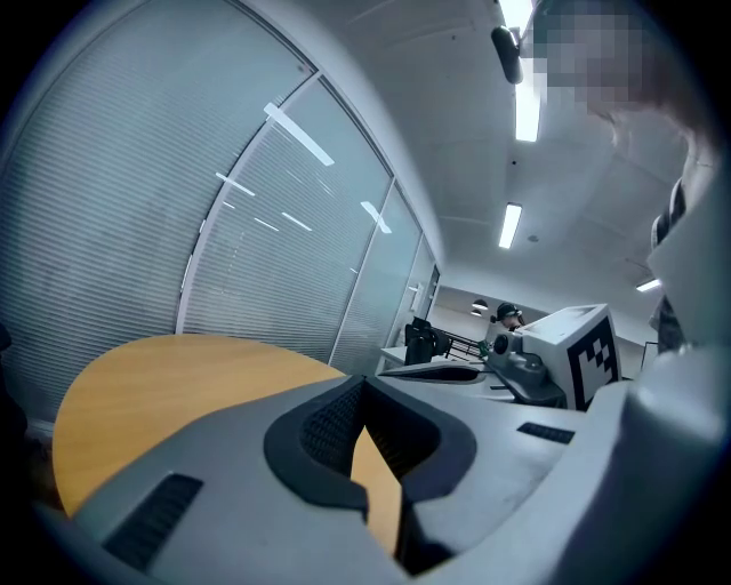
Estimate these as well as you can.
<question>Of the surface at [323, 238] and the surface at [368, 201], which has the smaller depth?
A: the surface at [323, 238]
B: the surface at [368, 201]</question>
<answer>A</answer>
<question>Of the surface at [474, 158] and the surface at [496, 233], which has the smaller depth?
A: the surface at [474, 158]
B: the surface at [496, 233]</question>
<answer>A</answer>
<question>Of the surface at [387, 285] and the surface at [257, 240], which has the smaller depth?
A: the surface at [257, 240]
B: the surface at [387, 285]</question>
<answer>A</answer>
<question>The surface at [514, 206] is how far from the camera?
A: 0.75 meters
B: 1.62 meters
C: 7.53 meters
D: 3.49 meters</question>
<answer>B</answer>
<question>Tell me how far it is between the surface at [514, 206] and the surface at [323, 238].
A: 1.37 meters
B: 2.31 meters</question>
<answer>B</answer>
